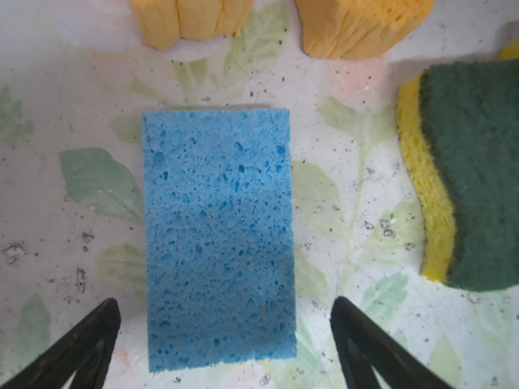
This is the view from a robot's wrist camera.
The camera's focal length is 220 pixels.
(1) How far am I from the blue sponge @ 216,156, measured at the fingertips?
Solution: 6.8 cm.
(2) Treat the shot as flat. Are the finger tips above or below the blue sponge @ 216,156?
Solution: Below.
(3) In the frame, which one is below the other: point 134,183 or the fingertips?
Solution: The fingertips.
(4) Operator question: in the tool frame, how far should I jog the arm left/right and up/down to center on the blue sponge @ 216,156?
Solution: Left 0.4 cm and up 5.1 cm.
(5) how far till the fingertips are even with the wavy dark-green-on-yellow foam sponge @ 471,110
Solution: 5.2 cm.
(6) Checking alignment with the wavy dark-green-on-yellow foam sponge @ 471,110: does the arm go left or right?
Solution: Right.
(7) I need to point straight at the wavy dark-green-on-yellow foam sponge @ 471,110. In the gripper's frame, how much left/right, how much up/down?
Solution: Right 12.5 cm and up 7.1 cm.
